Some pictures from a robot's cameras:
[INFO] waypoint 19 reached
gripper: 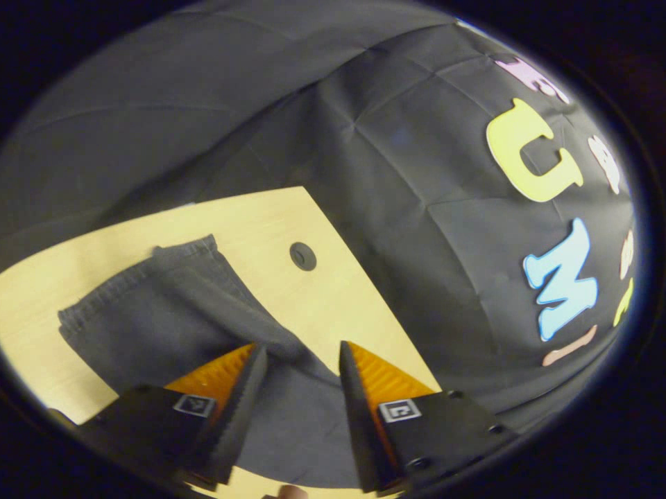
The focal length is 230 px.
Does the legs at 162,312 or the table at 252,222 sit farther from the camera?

The table is further away.

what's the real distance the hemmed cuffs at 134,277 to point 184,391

Just about 19.0 cm.

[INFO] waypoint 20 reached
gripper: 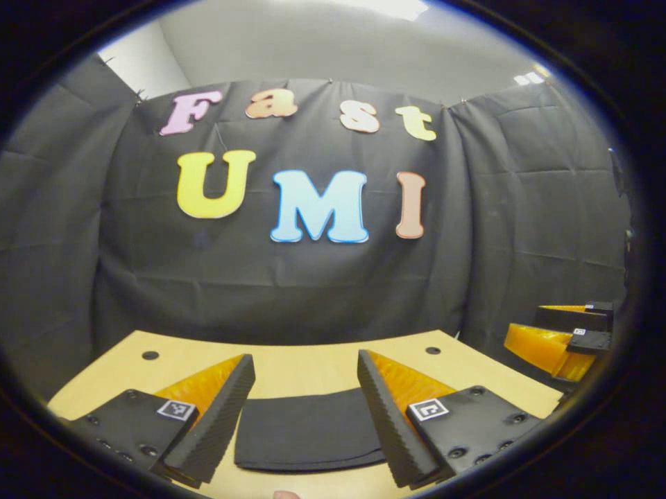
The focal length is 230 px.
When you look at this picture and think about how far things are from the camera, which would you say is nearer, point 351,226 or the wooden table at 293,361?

That would be the wooden table at 293,361.

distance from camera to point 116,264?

76.0 cm, roughly.

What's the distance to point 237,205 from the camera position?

Roughly 82.8 cm from the viewpoint.

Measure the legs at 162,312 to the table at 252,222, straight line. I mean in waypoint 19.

About 23.8 cm.

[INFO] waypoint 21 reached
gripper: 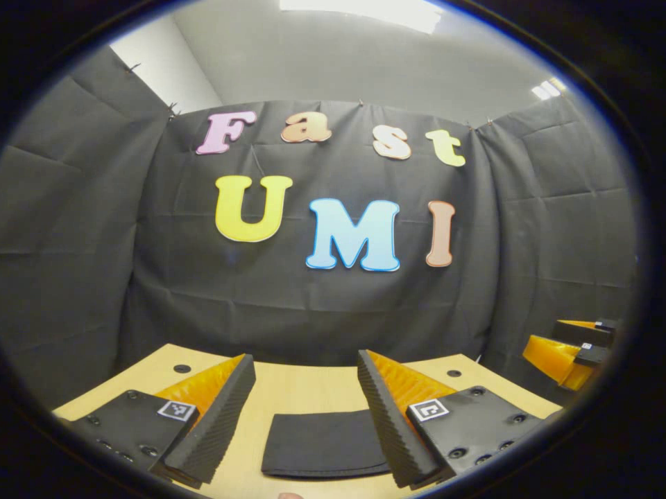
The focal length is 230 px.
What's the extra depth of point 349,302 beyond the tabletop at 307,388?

31.6 cm behind.

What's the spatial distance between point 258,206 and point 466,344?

Close to 124.8 cm.

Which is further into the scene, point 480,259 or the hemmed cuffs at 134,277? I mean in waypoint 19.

Probably point 480,259.

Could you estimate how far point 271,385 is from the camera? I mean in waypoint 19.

Approximately 21.9 cm.

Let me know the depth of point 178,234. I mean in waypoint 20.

80.2 cm, roughly.

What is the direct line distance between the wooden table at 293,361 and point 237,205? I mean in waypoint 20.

About 70.1 cm, straight-line.

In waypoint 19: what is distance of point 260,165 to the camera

Approximately 94.6 cm.

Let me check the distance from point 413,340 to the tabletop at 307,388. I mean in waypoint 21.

51.9 cm

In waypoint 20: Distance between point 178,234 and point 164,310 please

I get 42.4 cm.

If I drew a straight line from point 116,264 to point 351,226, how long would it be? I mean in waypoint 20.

Close to 124.2 cm.

